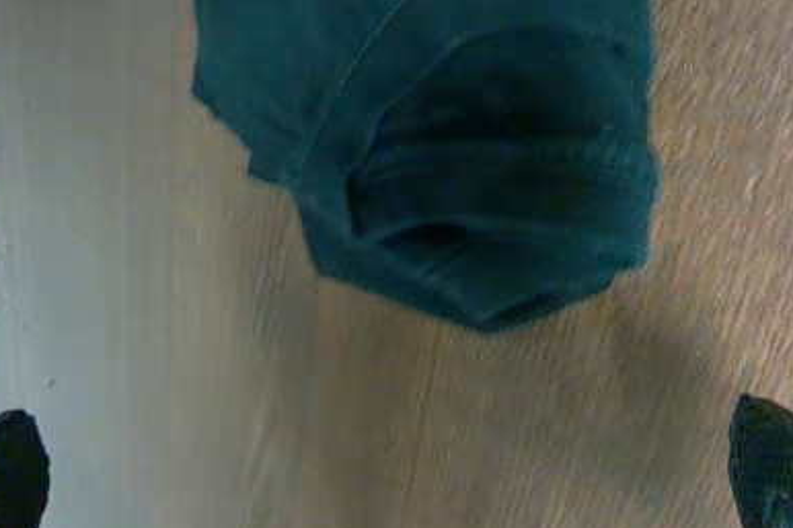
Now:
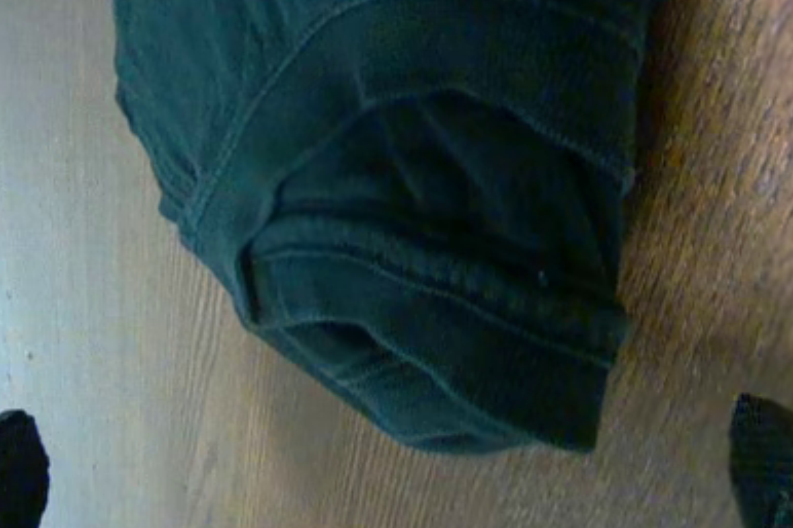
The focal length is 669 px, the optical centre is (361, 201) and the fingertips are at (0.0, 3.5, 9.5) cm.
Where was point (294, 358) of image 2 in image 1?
[382, 277]
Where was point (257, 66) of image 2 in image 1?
[355, 33]
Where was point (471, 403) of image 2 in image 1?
[561, 231]
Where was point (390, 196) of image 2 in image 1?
[469, 113]
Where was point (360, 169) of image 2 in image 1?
[448, 96]
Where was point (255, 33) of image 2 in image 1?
[352, 8]
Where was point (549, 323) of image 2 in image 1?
[615, 160]
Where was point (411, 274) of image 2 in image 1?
[499, 160]
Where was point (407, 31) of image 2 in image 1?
out of view
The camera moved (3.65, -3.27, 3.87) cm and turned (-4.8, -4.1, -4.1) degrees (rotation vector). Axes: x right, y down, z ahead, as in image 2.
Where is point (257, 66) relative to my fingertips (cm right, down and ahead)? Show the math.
Match in image 1: (355, 33)
Lens distortion: small
Corrected for the turn = (355, 33) rotated by (4.8, 4.1, 4.1) degrees = (418, -27)
Shift in x = 418 - 257 = 161 px
Pixels from centre = 418 - 361 = 57 px
Depth = (focal length * move right - pixels from centre * move ahead) / shift = (669 * 3.65 - 57 * 3.87) / 161 = (2441.85 - 220.59) / 161 = 2221.26 / 161 = 13.8 cm
Right of the camera = (x - centre x) * depth / focal length = (257 - 361) * 13.8 / 669 = -2.1 cm
Down from the camera = (y - centre y) * depth / focal length = (66 - 201) * 13.8 / 669 = -2.8 cm
From the fingertips = (right, down, depth) - fingertips = (-2.1, -2.8, 13.8) - (0.0, 3.5, 9.5) = (-2.1, -6.3, 4.3) cm
Is that point where the fingertips would close? no
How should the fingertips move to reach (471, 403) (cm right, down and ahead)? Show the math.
Match in image 1: (561, 231)
Lens distortion: small
Corrected for the turn = (561, 231) rotated by (4.8, 4.1, 4.1) degrees = (613, 191)
Shift in y = 191 - 403 = -212 px
Pixels from centre = 191 - 201 = -10 px
Depth = (focal length * move down - pixels from centre * move ahead) / shift = (669 * (-3.27) - (-10) * 3.87) / (-212) = (-2187.63 - (-38.7)) / (-212) = -2148.93 / (-212) = 10.1 cm
Right of the camera = (x - centre x) * depth / focal length = (471 - 361) * 10.1 / 669 = 1.7 cm
Down from the camera = (y - centre y) * depth / focal length = (403 - 201) * 10.1 / 669 = 3.0 cm
From the fingertips = (right, down, depth) - fingertips = (1.7, 3.0, 10.1) - (0.0, 3.5, 9.5) = (1.7, -0.5, 0.6) cm
Is that point where the fingertips would close? maybe
